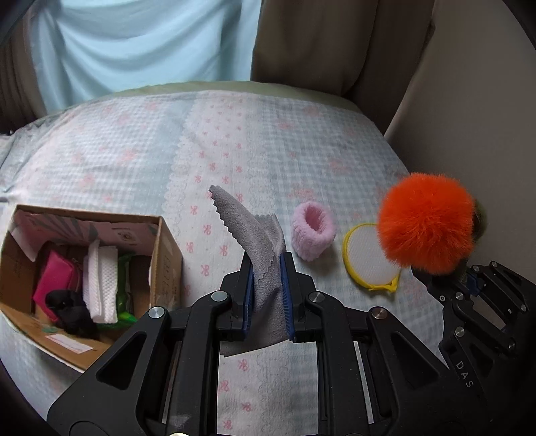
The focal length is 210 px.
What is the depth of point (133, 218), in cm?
17.9
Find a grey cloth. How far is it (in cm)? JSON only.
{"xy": [259, 233], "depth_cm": 11.3}
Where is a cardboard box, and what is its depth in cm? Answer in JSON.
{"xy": [118, 235], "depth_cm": 19.4}
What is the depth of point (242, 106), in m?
0.476
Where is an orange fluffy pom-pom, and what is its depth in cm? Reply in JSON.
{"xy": [425, 218], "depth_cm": 9.0}
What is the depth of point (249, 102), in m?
0.491
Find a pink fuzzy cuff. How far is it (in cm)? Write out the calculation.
Pixel: (313, 226)
Endpoints: (312, 259), (314, 201)
Size in pixels = √((314 − 312)² + (259 − 201)²) = 58 px
True size ≈ 7.8 cm
Depth = focal length × true size ÷ size in pixels = 210 × 7.8 ÷ 58 = 28.2 cm
